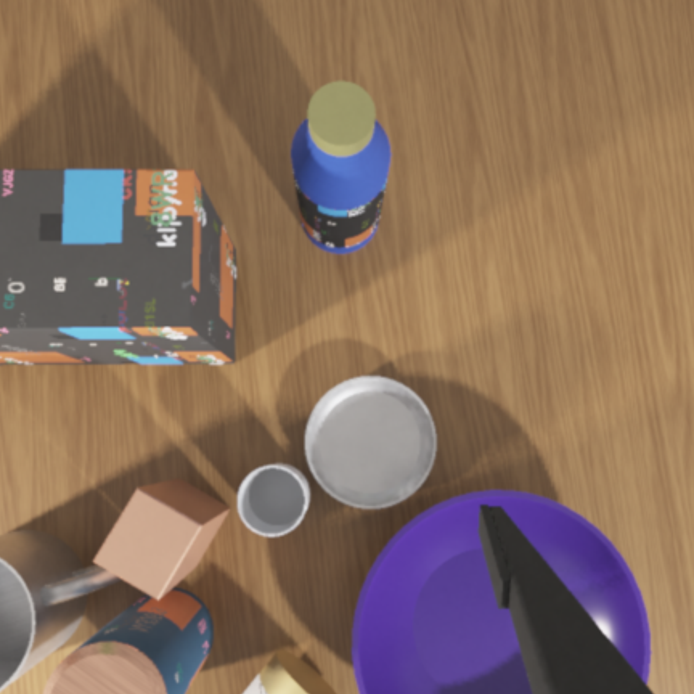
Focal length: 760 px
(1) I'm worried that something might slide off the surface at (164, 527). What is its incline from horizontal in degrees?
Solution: 0 deg.
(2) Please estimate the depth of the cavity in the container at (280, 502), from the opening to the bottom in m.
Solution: 0.045 m.
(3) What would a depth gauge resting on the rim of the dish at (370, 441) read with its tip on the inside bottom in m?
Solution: 0.013 m.
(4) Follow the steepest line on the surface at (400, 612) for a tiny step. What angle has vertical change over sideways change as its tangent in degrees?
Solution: 36 deg.
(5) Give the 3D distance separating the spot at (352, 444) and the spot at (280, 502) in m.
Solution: 0.056 m.
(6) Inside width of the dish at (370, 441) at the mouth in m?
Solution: 0.075 m.
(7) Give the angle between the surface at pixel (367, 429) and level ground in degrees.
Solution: 0 deg.
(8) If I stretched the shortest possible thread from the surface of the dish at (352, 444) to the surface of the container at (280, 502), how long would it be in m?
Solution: 0.006 m.
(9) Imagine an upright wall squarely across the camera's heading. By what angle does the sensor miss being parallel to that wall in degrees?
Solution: 83 deg.
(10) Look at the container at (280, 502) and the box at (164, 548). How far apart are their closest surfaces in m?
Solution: 0.011 m.
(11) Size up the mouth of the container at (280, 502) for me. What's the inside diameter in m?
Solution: 0.036 m.
